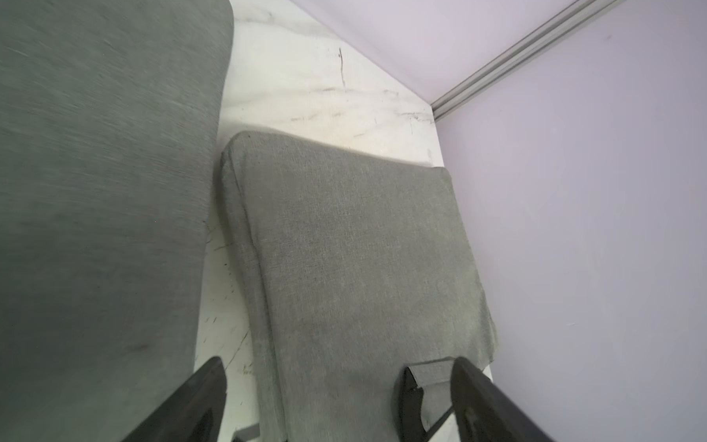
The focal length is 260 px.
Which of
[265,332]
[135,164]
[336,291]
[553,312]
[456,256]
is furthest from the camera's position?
[553,312]

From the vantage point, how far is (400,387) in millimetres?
263

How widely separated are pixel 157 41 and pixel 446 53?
526 mm

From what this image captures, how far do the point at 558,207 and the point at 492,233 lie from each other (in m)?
0.119

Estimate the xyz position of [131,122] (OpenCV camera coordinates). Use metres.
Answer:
(-0.139, -0.058, 0.161)

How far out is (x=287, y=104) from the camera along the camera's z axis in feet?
1.026

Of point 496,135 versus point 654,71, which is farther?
point 496,135

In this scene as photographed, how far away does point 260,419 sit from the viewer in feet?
0.659

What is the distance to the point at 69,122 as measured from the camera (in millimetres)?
138

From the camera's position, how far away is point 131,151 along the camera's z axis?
157 mm

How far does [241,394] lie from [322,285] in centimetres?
9.7

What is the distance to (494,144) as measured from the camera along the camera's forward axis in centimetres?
58.2

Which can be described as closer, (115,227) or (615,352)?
(115,227)

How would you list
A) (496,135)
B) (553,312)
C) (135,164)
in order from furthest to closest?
(496,135) → (553,312) → (135,164)

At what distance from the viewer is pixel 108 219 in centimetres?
14.1

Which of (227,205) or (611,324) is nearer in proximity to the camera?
(227,205)

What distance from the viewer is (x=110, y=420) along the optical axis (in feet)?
0.405

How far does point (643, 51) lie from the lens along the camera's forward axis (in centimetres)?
43.8

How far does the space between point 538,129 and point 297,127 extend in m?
0.482

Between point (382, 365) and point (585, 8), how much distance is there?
655mm

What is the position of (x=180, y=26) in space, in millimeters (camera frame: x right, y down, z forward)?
(-136, -144, 204)

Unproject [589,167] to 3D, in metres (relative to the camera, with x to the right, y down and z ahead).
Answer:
(0.406, -0.087, 0.470)

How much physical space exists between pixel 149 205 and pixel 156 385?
3.77 inches
